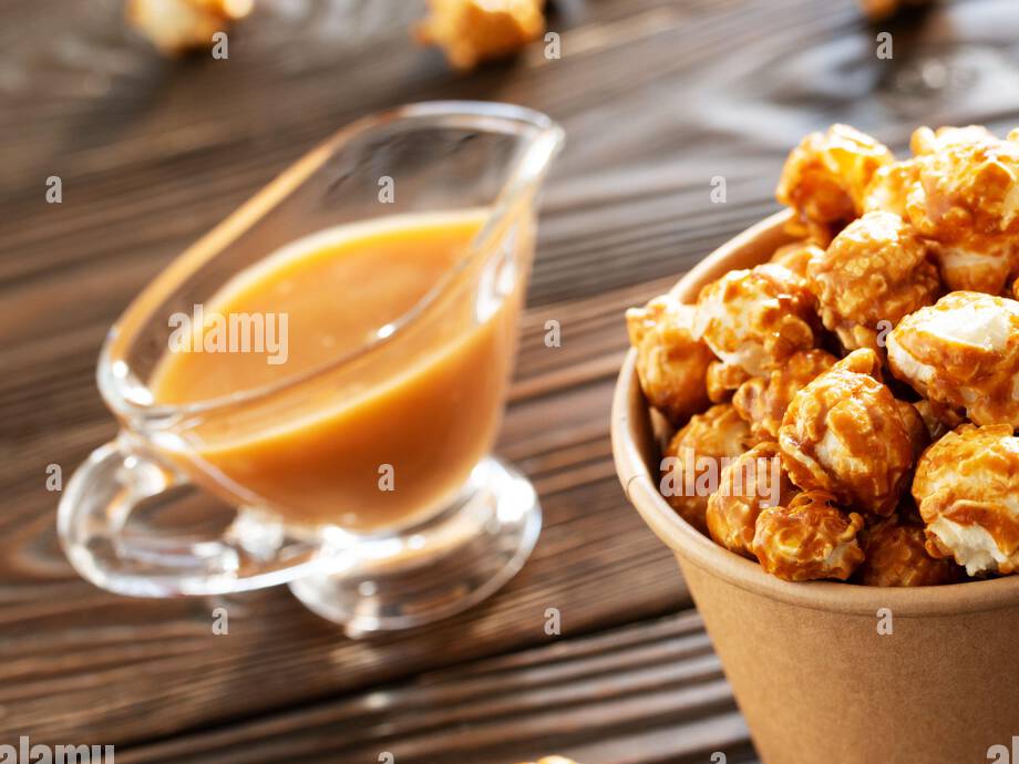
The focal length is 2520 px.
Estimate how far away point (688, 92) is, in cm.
69.2
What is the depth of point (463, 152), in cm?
59.0
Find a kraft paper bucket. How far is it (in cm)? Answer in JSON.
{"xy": [1008, 664], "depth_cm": 39.8}
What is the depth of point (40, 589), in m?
0.572
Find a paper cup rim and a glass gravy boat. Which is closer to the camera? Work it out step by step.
Paper cup rim: pixel (991, 586), depth ~ 38.3 cm
Glass gravy boat: pixel (349, 417), depth ~ 51.5 cm
Depths: 38.3 < 51.5
Answer: paper cup rim
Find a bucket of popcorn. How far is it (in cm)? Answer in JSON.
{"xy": [980, 489], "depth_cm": 37.9}
